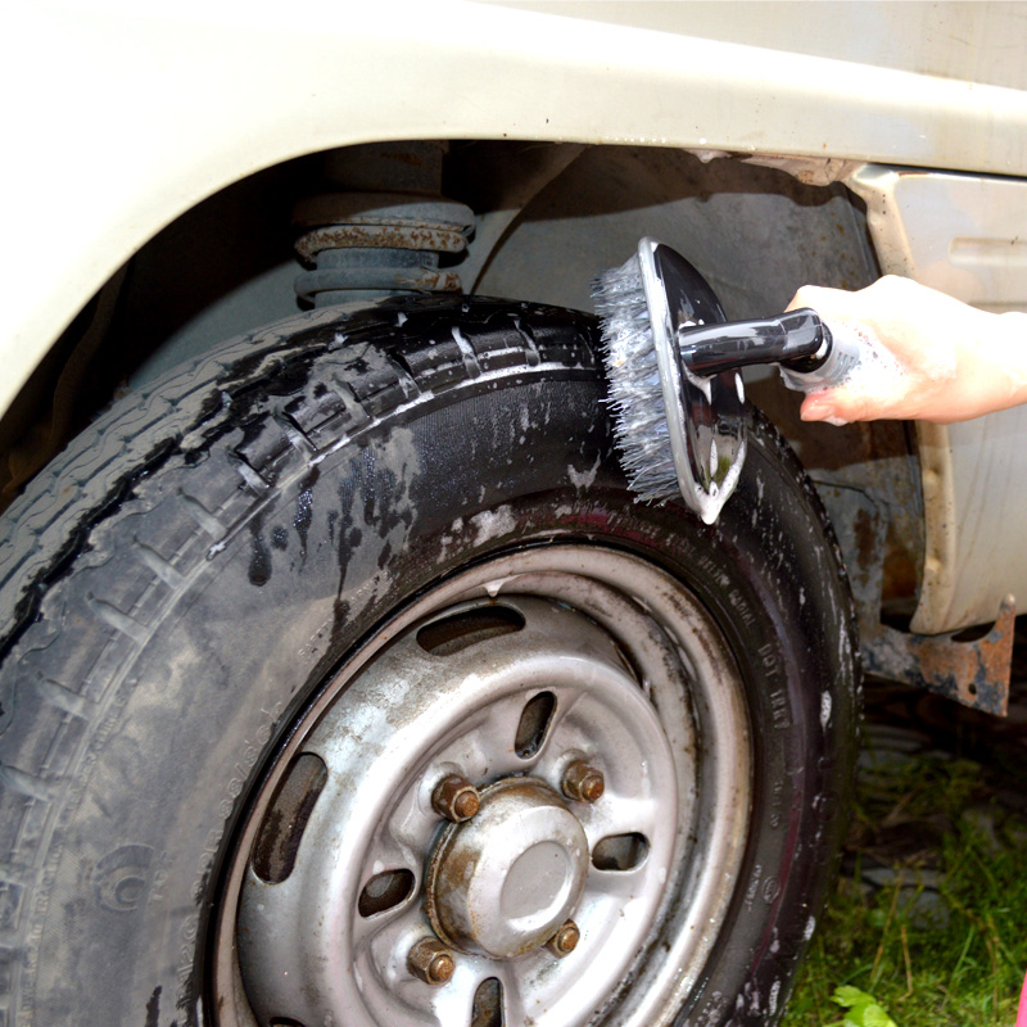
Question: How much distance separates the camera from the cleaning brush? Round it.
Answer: 78 centimeters

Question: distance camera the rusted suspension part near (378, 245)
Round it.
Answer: 89 centimeters

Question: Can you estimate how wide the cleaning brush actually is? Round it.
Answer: 14 centimeters

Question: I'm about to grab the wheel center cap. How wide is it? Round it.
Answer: 8 centimeters

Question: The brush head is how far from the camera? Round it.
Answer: 82 centimeters

